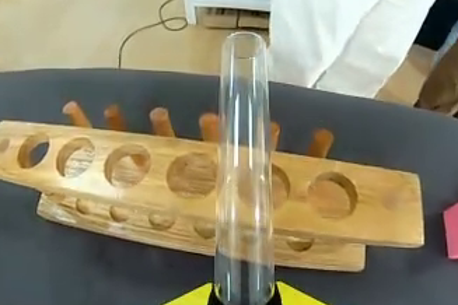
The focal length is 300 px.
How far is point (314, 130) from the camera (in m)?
0.237
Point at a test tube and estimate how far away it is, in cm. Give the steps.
Pixel: (245, 252)
Opposite edges: (214, 268), (273, 268)
Apparent size = 273 − 214 = 59 px
Actual size ≈ 1.9 cm
Distance from the camera = focal length × actual size ÷ apparent size = 300 × 1.9 ÷ 59 = 9.7 cm
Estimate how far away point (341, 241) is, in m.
0.119
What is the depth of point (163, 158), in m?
0.124
